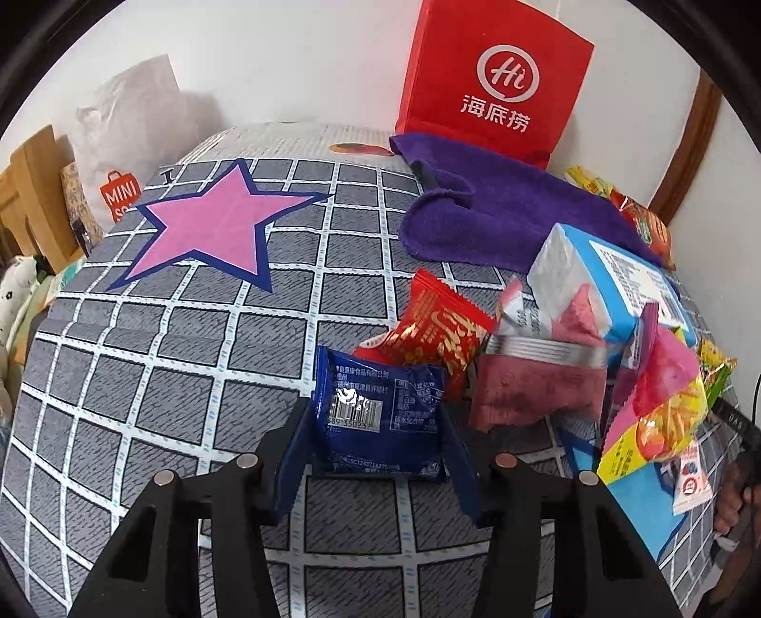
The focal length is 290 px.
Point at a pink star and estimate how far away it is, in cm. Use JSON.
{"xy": [215, 226], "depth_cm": 18.6}
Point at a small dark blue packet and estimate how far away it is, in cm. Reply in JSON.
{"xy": [374, 410], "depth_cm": 10.6}
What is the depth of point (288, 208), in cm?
20.8
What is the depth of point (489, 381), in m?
0.112
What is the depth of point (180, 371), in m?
0.118
